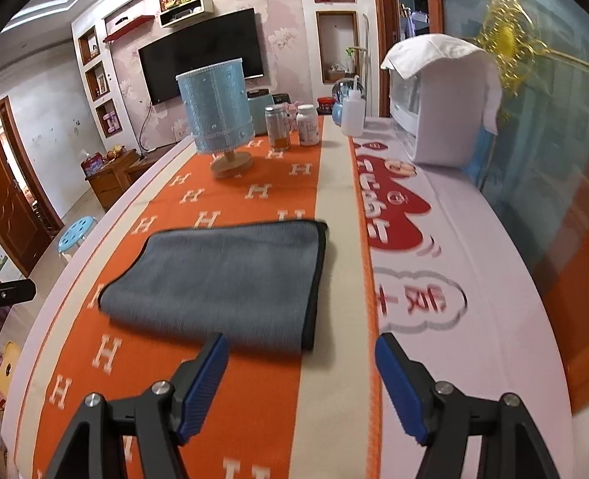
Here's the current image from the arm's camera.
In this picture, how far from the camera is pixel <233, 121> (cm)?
approx. 45.0 cm
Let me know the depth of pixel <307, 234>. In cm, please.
approx. 33.6 cm
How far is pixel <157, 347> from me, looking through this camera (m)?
approx. 0.247 m
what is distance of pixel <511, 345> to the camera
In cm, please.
approx. 19.1 cm
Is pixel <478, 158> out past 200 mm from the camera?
yes
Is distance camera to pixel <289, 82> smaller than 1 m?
no
